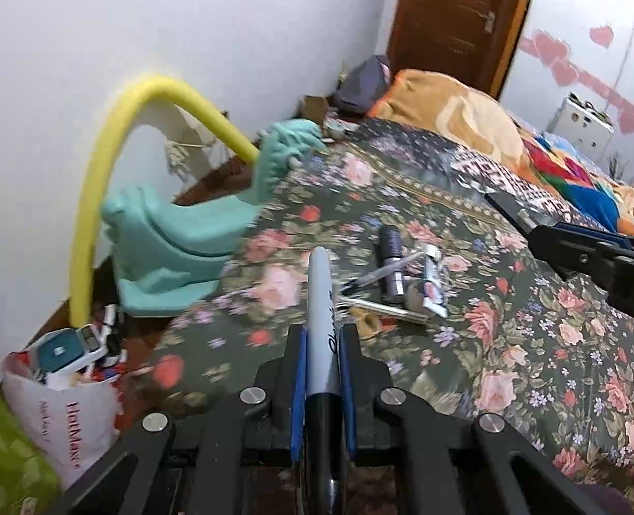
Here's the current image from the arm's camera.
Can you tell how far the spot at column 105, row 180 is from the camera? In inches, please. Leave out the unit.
25.6
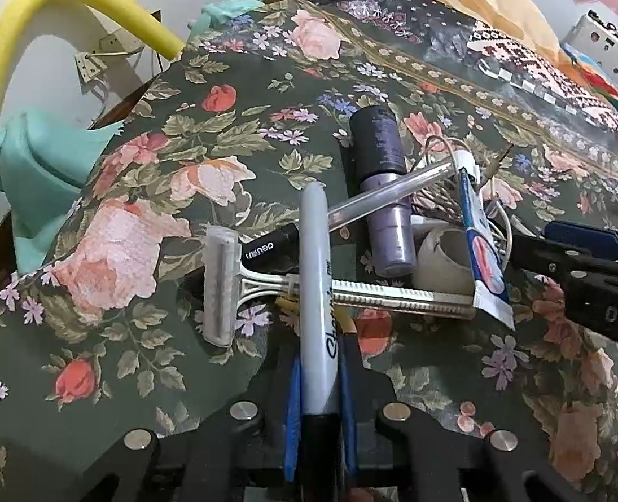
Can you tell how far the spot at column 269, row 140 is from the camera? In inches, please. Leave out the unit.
6.7
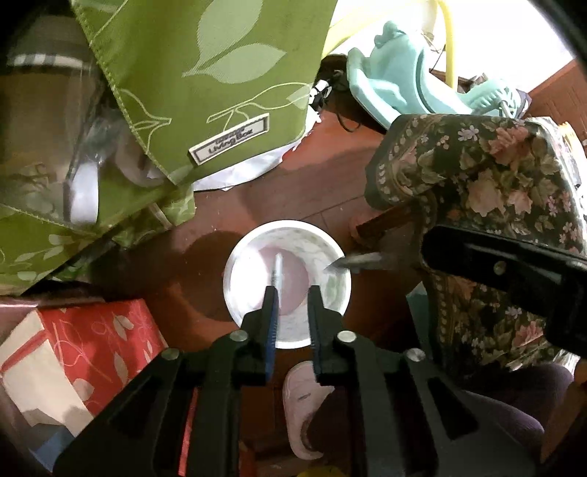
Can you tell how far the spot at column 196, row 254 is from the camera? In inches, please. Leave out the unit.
18.8
